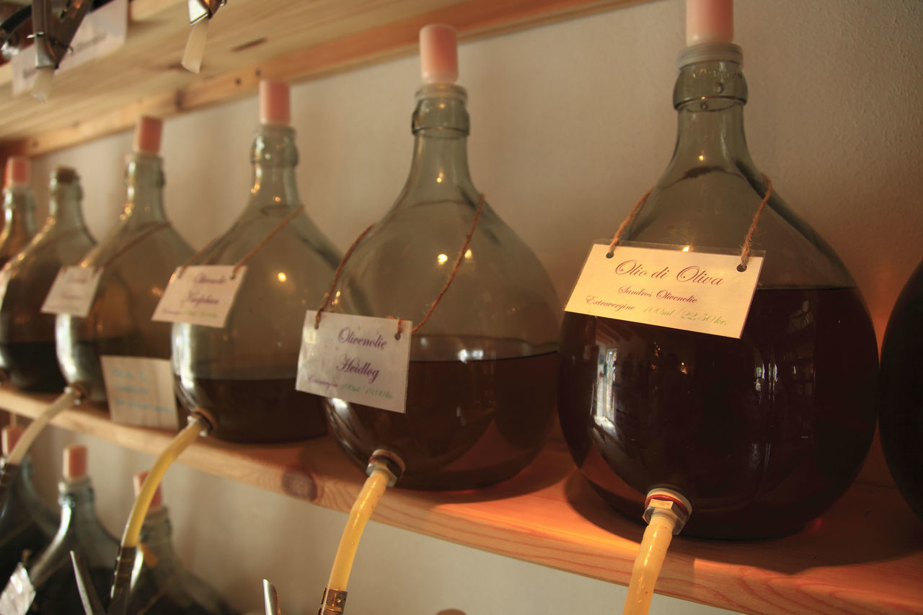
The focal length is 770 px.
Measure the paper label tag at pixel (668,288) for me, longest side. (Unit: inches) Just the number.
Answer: 4.9
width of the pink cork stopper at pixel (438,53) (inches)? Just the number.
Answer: 1.4
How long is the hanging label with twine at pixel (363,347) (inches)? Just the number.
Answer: 8.6
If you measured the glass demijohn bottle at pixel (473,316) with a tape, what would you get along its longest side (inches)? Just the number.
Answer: 16.3
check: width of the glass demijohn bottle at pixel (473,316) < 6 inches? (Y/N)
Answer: N.
